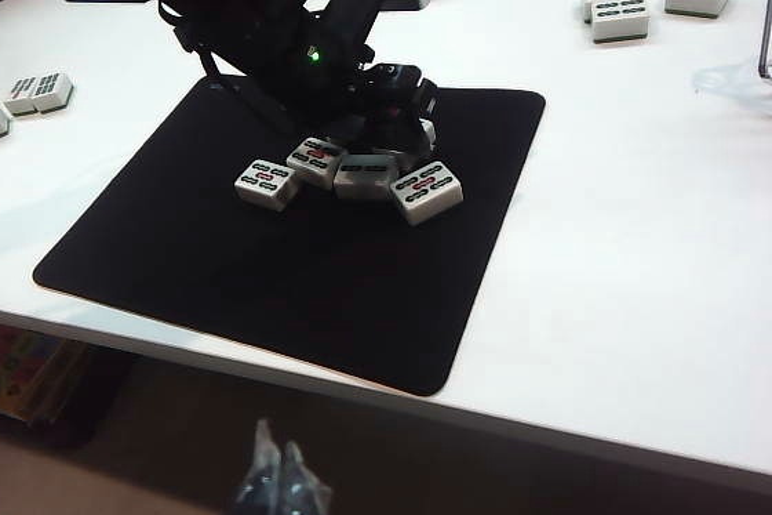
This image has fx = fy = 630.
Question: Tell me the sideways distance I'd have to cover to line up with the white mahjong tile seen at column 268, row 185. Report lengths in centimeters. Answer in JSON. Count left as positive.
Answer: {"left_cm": 5.5}

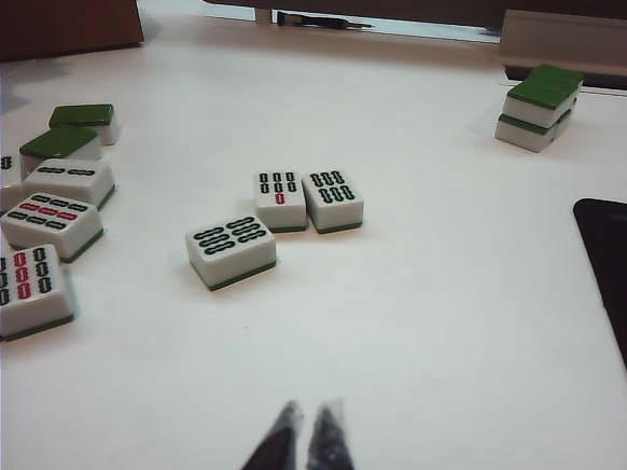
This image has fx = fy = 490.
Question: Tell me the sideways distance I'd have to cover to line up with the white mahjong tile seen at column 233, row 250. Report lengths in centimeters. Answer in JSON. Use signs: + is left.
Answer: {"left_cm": 6.1}

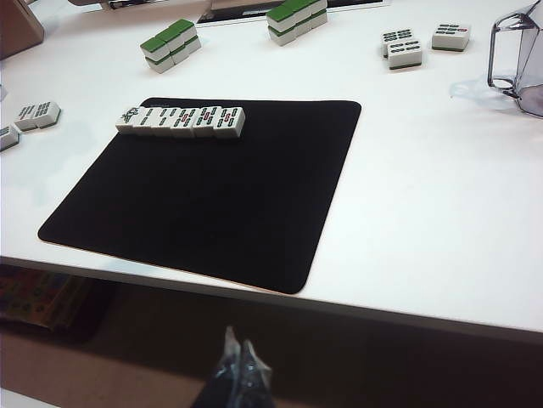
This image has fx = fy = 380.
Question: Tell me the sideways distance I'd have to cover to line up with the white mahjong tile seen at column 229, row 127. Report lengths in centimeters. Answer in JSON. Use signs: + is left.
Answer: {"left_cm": 6.2}

